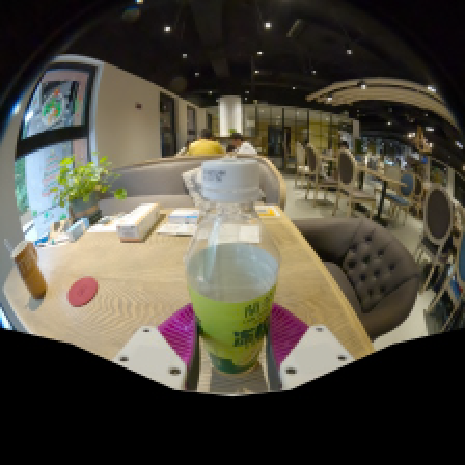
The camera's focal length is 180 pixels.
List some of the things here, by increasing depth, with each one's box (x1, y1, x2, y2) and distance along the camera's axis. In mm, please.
1. white tissue box: [116, 203, 160, 243]; 420 mm
2. white tissue box: [168, 208, 199, 224]; 538 mm
3. grey sofa: [100, 156, 286, 214]; 1493 mm
4. wooden dining chair: [332, 149, 376, 220]; 1817 mm
5. wooden dining chair: [305, 143, 338, 206]; 2532 mm
6. wooden dining chair: [295, 141, 309, 185]; 3281 mm

